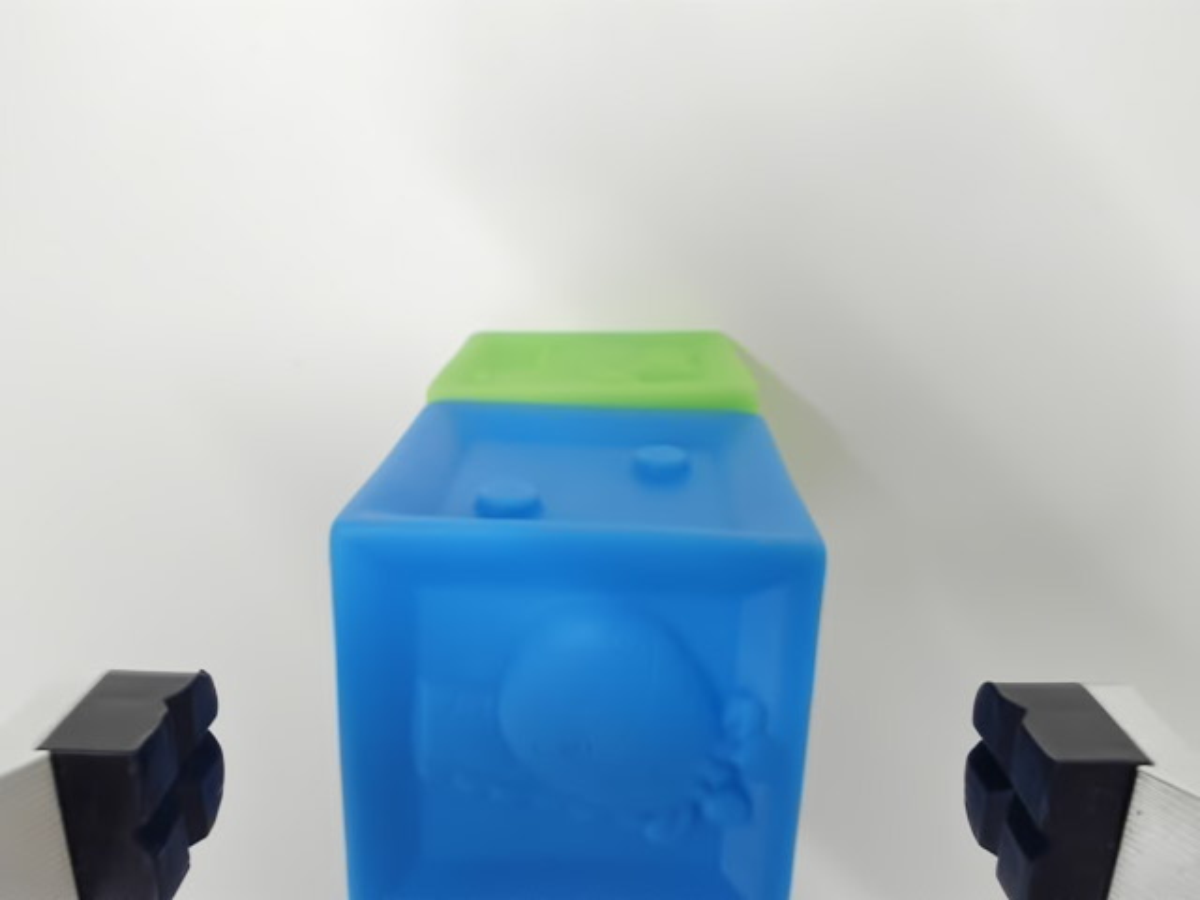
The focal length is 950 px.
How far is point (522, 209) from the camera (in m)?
0.191
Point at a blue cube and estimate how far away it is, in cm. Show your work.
Pixel: (576, 591)
Opposite edges: (338, 651), (814, 651)
Size in pixels = 814 - 338 = 476 px
Physical size ≈ 5.4 cm
Depth = focal length · physical size / size in pixels = 950 · 5.4 / 476 = 10.8 cm
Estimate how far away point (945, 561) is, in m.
0.213
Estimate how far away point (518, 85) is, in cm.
18.4
